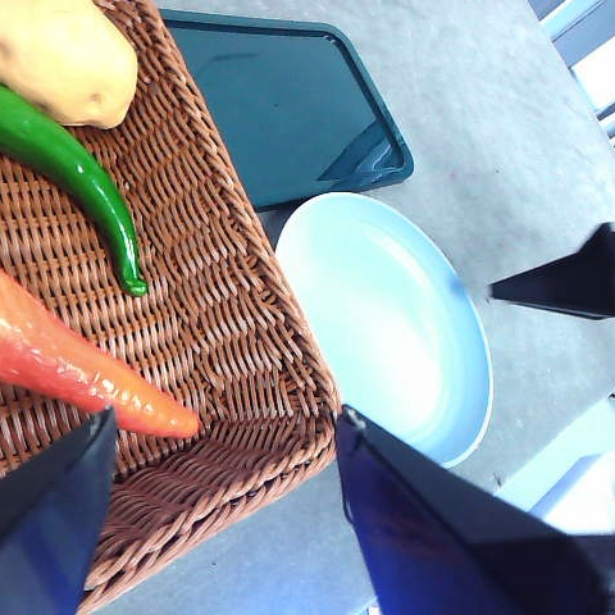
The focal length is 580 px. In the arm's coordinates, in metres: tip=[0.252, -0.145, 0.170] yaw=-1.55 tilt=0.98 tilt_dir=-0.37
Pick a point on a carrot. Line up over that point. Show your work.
Carrot: pixel (33, 340)
Where the gripper would land: (47, 529)
Gap right in the image ≈ -0.029 m
Gap up in the image ≈ 0.060 m
Image right, in the arm's axes = (cos(yaw), sin(yaw)) = (cos(-1.55), sin(-1.55)) = (0.021, -1.000)
Image up, in the arm's axes = (-sin(yaw), cos(yaw)) = (1.000, 0.021)
Move = gap right × image right + gap up × image up = -0.029 × (0.021, -1.000) + 0.060 × (1.000, 0.021) = (0.059, 0.030) m
Target = tip + move = (0.252, -0.145) + (0.059, 0.030) = (0.311, -0.115) m
Distance to move = √(0.059² + 0.030²) = 0.066 m
Already lined up (within 0.02 m)? 0.066 ≥ 0.02, so no
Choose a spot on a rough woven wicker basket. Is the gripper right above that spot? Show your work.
Rough woven wicker basket: pixel (231, 308)
Where the gripper would land: (47, 529)
Gap right in the image ≈ 0.069 m
Gap up in the image ≈ 0.111 m
Image right, in the arm's axes = (cos(yaw), sin(yaw)) = (cos(-1.55), sin(-1.55)) = (0.021, -1.000)
Image up, in the arm's axes = (-sin(yaw), cos(yaw)) = (1.000, 0.021)
Move = gap right × image right + gap up × image up = 0.069 × (0.021, -1.000) + 0.111 × (1.000, 0.021) = (0.112, -0.067) m
Target = tip + move = (0.252, -0.145) + (0.112, -0.067) = (0.364, -0.212) m
Distance to move = √(0.112² + (-0.067)²) = 0.131 m
Lined up (within 0.02 m)? 0.131 ≥ 0.02, so no
